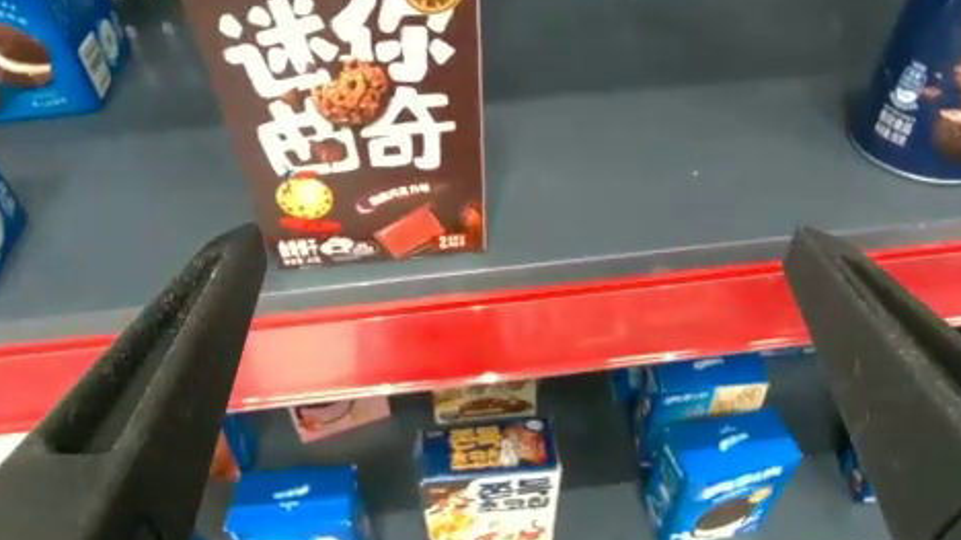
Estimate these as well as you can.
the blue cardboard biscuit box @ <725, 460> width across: 12.4 centimeters
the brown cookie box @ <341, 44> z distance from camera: 21.5 centimeters
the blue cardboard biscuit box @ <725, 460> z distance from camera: 51.0 centimeters
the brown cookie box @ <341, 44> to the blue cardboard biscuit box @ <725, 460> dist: 43.4 centimeters
